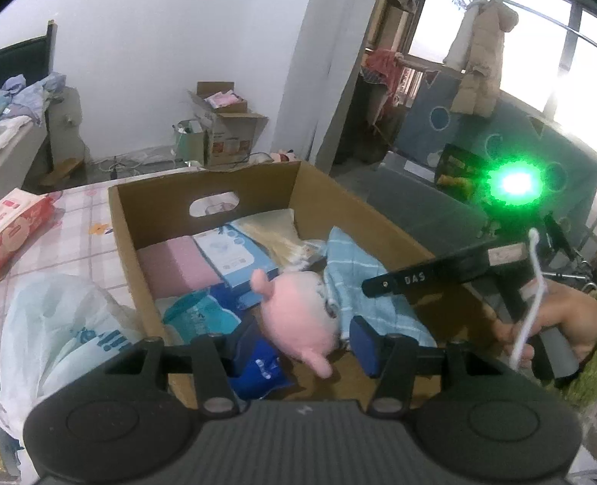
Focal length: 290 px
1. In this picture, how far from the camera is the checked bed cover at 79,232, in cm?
35.0 centimetres.
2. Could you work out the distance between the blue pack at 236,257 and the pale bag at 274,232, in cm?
6.7 centimetres.
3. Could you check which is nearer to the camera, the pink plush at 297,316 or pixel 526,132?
The pink plush at 297,316.
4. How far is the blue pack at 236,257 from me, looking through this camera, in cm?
35.6 centimetres.
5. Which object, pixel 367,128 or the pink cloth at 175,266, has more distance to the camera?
Pixel 367,128.
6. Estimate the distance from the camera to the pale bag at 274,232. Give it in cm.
39.2 centimetres.
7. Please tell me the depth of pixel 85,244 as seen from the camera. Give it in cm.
33.3 centimetres.
